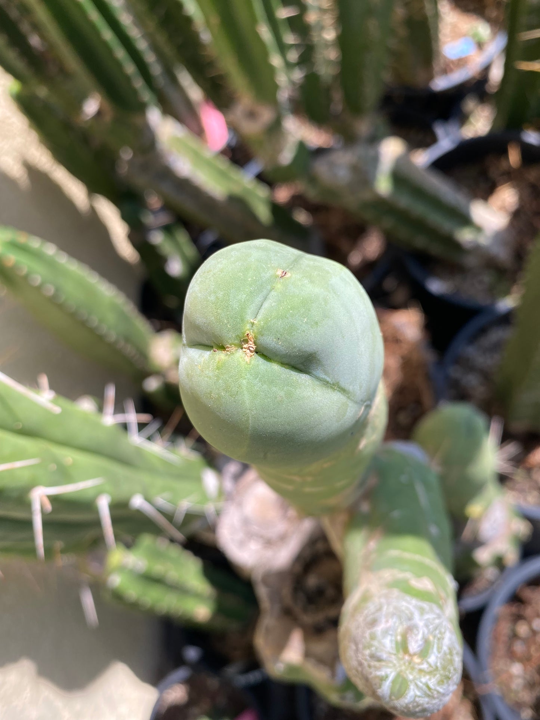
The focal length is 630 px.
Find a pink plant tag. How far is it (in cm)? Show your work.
Location: (214, 126)
Opposite edges: (206, 100), (220, 149)
Size in pixels = √((220 − 206)² + (149 − 100)²) = 51 px
Real size ≈ 4.5 cm
Distance from the camera = focal length × real size / size in pixels = 630 × 4.5 / 51 = 55.6 cm
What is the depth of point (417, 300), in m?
0.50
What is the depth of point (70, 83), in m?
0.38
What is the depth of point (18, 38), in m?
0.36
